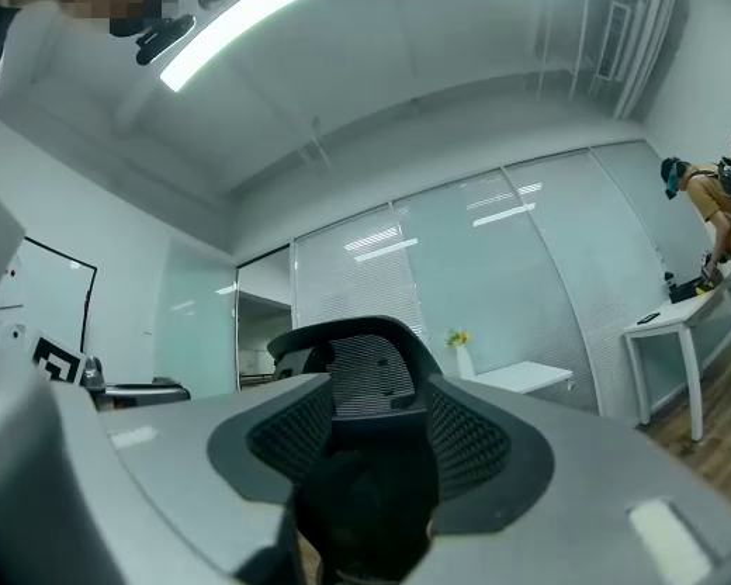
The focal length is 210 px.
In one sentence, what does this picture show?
A wide-angle view past a gripper's jaws shows a black mesh-backed chair in a room with frosted glass panels, with a person leaning over a white table at the right.
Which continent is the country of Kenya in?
Kenya is in Africa.
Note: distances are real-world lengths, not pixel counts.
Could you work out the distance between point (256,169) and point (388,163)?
About 1.65 meters.
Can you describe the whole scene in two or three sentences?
The view is tilted and curved, with grey and black gripper parts filling the bottom and a dark chair behind them. Frosted glass panels run along the back, with yellow flowers in a white vase in front of them. At the right, a person in a tan top bends over a white table, and a bright strip light hangs from the ceiling.
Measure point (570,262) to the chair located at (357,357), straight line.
About 1.74 meters.
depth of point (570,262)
About 1.16 meters.
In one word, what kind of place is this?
Office
